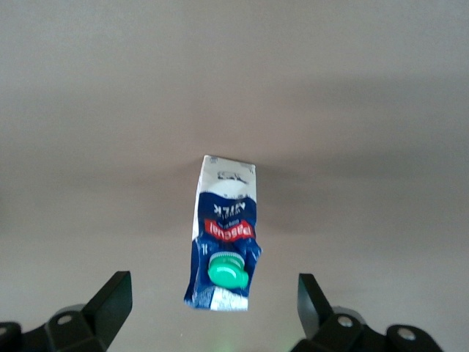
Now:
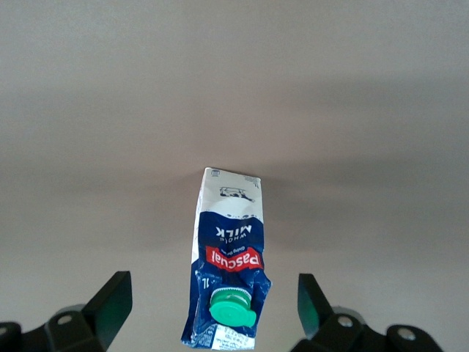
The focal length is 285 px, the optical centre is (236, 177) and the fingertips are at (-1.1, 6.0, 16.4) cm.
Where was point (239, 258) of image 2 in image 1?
[234, 229]
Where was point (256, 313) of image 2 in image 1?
[248, 275]
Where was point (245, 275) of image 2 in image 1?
[239, 243]
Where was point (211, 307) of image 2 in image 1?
[209, 270]
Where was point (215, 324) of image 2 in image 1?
[212, 286]
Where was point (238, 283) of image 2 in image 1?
[233, 250]
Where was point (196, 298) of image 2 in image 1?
[196, 267]
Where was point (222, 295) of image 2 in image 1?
[219, 259]
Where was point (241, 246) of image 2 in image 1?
[235, 219]
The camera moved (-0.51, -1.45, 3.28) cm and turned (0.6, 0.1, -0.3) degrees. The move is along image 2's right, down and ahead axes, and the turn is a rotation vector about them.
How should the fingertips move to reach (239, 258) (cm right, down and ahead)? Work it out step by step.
Match in image 1: (234, 229)
Lens distortion: small
Without the rotation = (234, 229) rotated by (-0.6, -0.1, 0.3) degrees = (233, 232)
Disparity in y = 232 - 258 = -26 px
Pixels from centre = 232 - 177 = 55 px
Depth = (focal length * move down - pixels from centre * move ahead) / disparity = (285 * (-1.45) - 55 * 3.28) / (-26) = (-413.25 - 180.4) / (-26) = -593.65 / (-26) = 22.8 cm
Right of the camera = (x - centre x) * depth / focal length = (239 - 236) * 22.8 / 285 = 0.2 cm
Down from the camera = (y - centre y) * depth / focal length = (258 - 177) * 22.8 / 285 = 6.5 cm
From the fingertips = (right, down, depth) - fingertips = (0.2, 6.5, 22.8) - (-1.1, 6.0, 16.4) = (1.3, 0.5, 6.4) cm
If I closed now, would that point be between the fingertips? no
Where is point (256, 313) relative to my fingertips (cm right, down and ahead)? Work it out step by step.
Match in image 1: (248, 275)
Lens distortion: small
Without the rotation = (248, 275) rotated by (-0.6, -0.1, 0.3) degrees = (247, 278)
Disparity in y = 278 - 313 = -35 px
Pixels from centre = 278 - 177 = 101 px
Depth = (focal length * move down - pixels from centre * move ahead) / disparity = (285 * (-1.45) - 101 * 3.28) / (-35) = (-413.25 - 331.28) / (-35) = -744.53 / (-35) = 21.3 cm
Right of the camera = (x - centre x) * depth / focal length = (256 - 236) * 21.3 / 285 = 1.5 cm
Down from the camera = (y - centre y) * depth / focal length = (313 - 177) * 21.3 / 285 = 10.2 cm
From the fingertips = (right, down, depth) - fingertips = (1.5, 10.2, 21.3) - (-1.1, 6.0, 16.4) = (2.6, 4.2, 4.9) cm
If I closed now, would that point be between the fingertips? no
